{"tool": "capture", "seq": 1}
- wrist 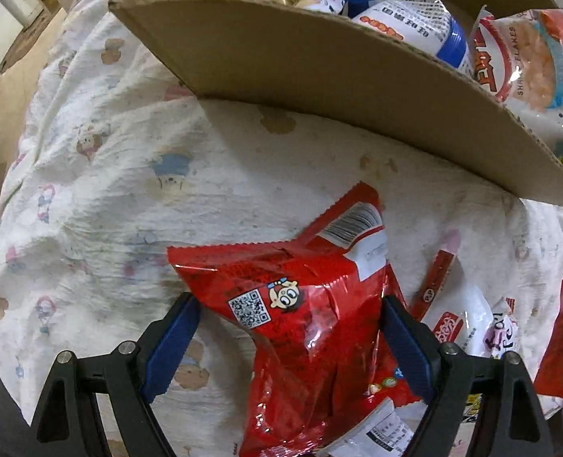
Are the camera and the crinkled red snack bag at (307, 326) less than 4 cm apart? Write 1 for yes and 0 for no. 0
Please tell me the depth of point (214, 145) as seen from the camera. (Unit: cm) 11.5 cm.
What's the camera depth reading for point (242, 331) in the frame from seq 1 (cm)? 11.1 cm.
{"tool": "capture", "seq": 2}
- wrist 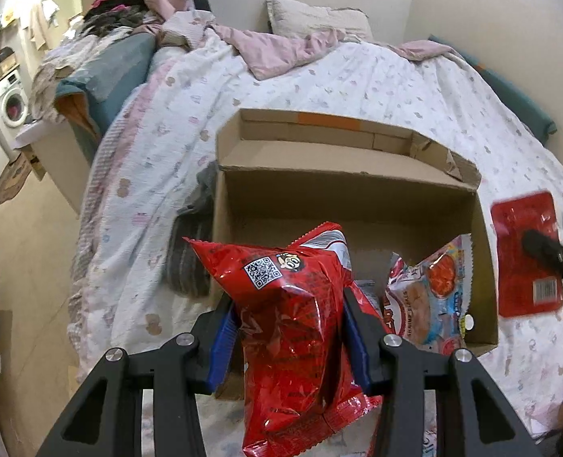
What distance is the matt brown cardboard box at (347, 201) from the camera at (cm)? 25.5 cm.
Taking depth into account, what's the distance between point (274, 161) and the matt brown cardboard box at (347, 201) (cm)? 8.9 cm.
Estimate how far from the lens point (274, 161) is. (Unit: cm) 22.0 cm.
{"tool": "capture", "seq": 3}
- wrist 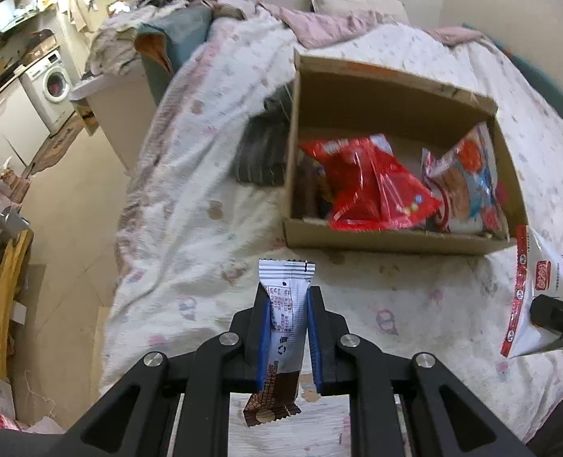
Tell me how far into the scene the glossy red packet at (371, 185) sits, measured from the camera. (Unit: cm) 18.9 cm.
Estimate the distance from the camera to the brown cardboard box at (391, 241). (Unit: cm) 21.1 cm.
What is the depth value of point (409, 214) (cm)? 19.1 cm.
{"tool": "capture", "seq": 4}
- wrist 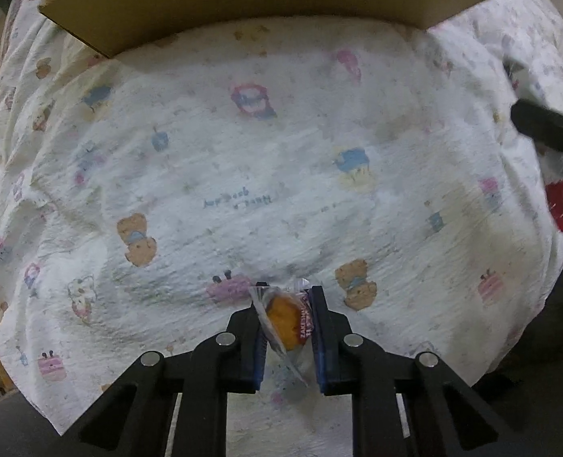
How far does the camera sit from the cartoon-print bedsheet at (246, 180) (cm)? 12.5 cm.
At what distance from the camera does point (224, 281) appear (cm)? 11.9 cm.
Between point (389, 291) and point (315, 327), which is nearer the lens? Point (315, 327).
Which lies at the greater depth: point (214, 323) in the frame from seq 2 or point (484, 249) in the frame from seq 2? Point (484, 249) in the frame from seq 2.
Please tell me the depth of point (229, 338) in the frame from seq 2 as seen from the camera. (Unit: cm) 9.0 cm.
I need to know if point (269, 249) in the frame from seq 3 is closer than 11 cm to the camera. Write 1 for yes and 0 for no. 0
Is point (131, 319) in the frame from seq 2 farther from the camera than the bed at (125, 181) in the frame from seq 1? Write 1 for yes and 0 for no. 1
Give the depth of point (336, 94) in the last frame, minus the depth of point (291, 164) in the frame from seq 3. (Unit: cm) -7.2 cm.
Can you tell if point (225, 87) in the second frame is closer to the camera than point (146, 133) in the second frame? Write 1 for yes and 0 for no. 0
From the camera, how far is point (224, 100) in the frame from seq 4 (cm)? 12.6 cm.
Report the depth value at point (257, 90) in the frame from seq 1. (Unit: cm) 10.4 cm.
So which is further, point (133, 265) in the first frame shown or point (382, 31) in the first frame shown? Point (133, 265) in the first frame shown.
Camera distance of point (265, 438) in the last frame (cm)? 10.2 cm.
